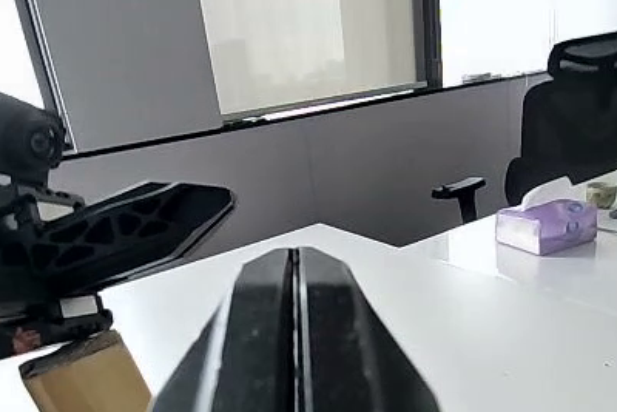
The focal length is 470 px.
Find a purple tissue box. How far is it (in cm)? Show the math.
Pixel: (546, 229)
Edges: (542, 203), (550, 252)
Apparent span = sqrt((550 - 542)**2 + (252 - 203)**2) = 50 px
Physical span ~ 7.7 cm
Distance from the camera = focal length * physical span / apparent span = 470 * 7.7 / 50 = 72.4 cm
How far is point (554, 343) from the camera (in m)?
0.502
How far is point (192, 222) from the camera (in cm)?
17.8
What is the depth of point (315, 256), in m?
0.090
